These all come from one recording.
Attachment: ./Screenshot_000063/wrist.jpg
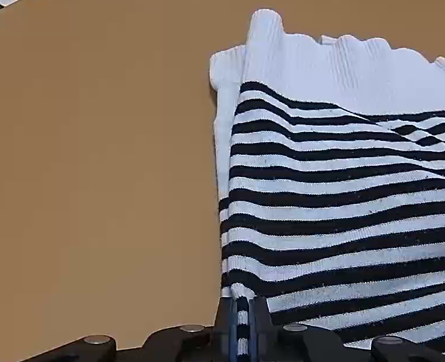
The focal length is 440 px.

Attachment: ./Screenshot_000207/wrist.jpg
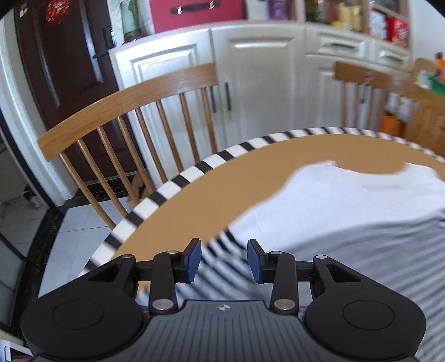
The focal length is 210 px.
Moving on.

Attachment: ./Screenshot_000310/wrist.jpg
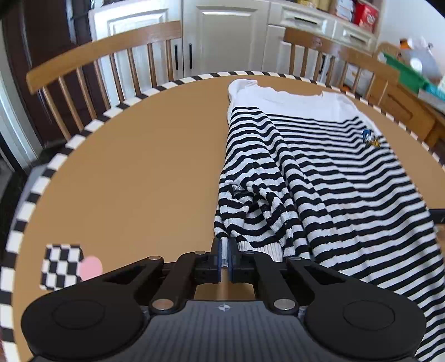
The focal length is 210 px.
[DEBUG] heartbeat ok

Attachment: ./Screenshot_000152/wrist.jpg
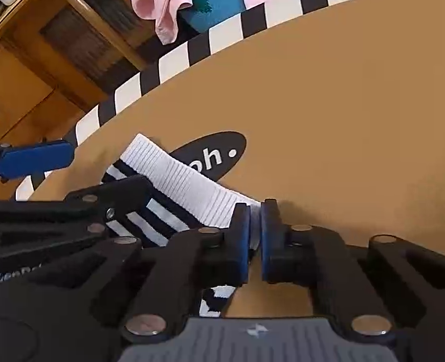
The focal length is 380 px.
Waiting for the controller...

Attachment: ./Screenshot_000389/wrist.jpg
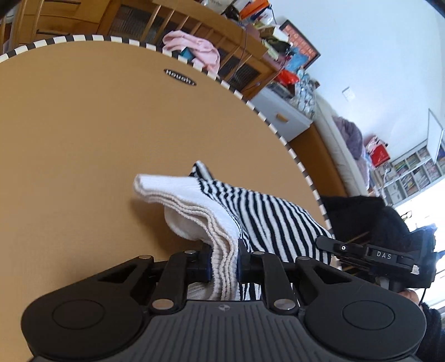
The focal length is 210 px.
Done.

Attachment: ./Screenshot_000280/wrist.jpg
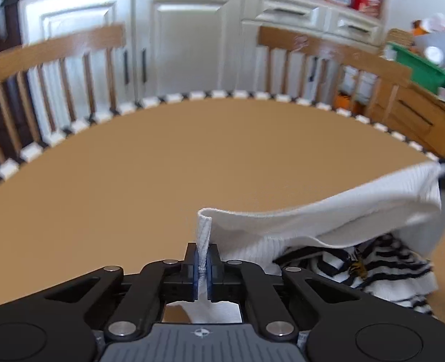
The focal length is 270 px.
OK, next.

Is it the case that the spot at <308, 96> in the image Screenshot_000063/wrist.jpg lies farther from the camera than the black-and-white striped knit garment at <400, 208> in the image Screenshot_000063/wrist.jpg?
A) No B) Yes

B

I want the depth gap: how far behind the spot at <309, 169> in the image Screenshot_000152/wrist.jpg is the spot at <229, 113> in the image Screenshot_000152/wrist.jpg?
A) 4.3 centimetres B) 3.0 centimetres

A

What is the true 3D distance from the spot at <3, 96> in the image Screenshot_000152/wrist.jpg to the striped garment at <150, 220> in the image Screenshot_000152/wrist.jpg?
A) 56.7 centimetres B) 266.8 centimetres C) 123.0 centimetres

A

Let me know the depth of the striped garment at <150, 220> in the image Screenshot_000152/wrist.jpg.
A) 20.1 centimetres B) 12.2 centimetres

A

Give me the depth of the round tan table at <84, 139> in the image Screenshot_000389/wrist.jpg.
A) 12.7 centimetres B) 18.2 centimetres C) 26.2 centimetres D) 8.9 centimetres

B

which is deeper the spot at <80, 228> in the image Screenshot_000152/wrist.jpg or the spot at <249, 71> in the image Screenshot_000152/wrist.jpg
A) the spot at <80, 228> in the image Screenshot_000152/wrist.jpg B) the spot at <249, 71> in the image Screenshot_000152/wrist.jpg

B

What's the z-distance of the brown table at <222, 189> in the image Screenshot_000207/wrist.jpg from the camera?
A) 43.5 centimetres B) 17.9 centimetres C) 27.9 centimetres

C

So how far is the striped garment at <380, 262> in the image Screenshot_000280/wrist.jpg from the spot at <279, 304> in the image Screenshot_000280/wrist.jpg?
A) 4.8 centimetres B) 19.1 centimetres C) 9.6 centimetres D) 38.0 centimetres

B

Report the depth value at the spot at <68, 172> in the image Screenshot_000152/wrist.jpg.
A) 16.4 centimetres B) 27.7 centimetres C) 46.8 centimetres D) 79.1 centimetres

B

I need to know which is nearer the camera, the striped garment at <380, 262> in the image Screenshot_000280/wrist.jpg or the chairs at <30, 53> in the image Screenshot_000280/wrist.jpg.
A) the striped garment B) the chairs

A

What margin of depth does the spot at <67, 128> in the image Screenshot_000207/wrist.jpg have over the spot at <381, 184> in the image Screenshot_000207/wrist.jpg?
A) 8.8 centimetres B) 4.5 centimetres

A

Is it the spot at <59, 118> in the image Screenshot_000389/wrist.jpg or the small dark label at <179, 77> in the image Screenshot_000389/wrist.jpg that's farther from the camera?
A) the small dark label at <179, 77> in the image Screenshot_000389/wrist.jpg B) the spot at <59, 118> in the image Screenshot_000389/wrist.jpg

A

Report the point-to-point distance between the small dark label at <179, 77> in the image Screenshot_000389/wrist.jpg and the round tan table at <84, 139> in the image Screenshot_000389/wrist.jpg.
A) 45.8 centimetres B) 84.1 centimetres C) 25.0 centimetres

C

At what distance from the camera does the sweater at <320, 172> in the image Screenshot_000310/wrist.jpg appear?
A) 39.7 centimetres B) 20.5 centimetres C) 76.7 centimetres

B

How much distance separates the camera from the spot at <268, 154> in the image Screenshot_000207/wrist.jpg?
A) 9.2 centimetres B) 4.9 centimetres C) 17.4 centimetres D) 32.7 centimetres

D

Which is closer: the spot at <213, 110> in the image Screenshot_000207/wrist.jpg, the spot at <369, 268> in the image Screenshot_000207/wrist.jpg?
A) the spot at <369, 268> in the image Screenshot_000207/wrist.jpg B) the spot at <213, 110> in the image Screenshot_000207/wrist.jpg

A

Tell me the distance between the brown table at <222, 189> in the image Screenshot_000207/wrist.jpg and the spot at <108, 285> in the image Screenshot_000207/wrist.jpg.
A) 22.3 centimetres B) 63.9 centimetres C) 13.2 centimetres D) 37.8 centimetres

A

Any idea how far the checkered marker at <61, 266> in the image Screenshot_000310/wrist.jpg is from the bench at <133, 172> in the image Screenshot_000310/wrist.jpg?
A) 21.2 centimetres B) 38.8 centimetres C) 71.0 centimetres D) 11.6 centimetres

D

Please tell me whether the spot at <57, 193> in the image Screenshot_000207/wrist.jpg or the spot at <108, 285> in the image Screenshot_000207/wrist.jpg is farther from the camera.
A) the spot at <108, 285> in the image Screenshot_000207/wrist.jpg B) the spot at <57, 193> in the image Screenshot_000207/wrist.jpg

B

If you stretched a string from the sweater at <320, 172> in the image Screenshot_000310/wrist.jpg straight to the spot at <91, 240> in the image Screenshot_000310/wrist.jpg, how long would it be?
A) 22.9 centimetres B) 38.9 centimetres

A

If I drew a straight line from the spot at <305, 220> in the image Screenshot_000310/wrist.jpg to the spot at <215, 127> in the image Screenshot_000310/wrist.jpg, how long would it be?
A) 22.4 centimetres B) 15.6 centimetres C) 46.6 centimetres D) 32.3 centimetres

B

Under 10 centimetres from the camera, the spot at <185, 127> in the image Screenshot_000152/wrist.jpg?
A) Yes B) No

B

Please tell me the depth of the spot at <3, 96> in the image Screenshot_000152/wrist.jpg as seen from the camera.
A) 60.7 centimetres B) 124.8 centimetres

A

